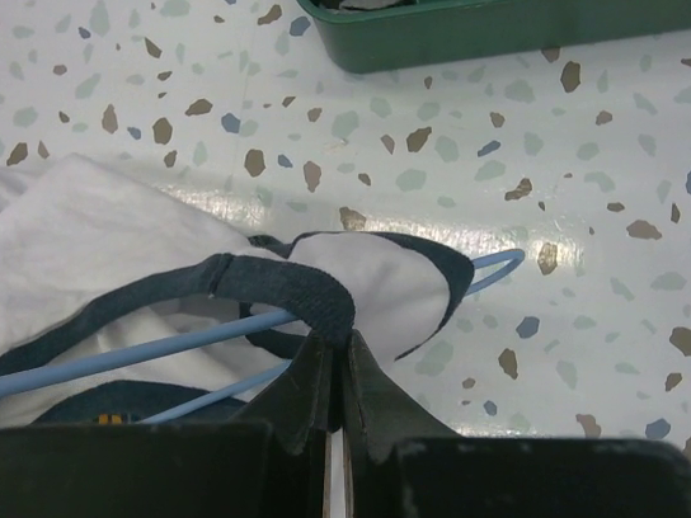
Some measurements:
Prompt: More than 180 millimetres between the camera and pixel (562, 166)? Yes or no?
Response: yes

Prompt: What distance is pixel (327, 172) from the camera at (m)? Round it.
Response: Around 0.34 metres.

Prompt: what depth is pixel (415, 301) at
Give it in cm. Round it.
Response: Maybe 18 centimetres.

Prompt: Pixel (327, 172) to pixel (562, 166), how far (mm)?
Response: I'd say 153 millimetres.

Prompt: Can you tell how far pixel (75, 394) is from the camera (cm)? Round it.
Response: Estimated at 26 centimetres.

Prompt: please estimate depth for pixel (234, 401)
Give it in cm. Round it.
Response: It's about 24 centimetres away.

